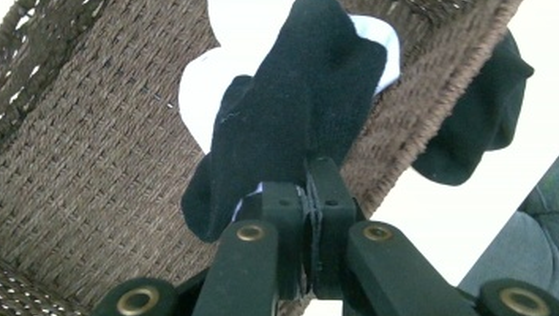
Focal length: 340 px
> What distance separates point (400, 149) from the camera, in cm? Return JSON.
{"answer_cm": 20.4}
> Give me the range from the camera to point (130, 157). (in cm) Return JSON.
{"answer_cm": 29.0}
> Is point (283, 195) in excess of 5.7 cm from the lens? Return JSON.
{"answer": true}
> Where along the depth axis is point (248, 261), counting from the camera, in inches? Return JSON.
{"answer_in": 2.5}
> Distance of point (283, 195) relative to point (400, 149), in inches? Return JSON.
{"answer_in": 5.3}
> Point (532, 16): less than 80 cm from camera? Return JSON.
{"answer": true}
